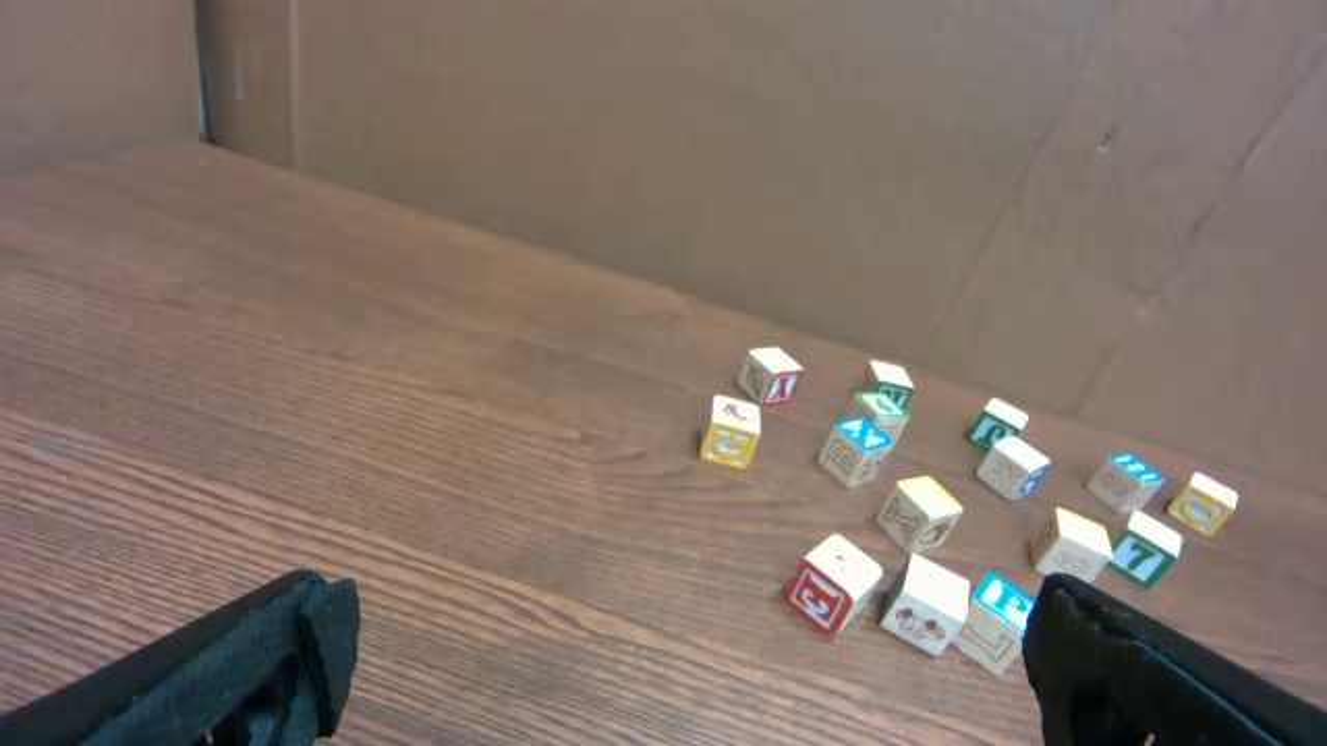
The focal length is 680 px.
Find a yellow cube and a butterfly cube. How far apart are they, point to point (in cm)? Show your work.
Yellow cube: at (1205, 504), depth ≈ 49.0 cm
Butterfly cube: at (836, 579), depth ≈ 30.8 cm
Difference in the image plane ≈ 31.9 cm
Depth difference = 49.0 - 30.8 = 18.2 cm
Distance = √(difference in the image plane² + depth difference²) = √(31.9² + 18.2²) = 36.7 cm
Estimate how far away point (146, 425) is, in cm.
32.0
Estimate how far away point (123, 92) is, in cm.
57.6
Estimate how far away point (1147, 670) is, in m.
0.068
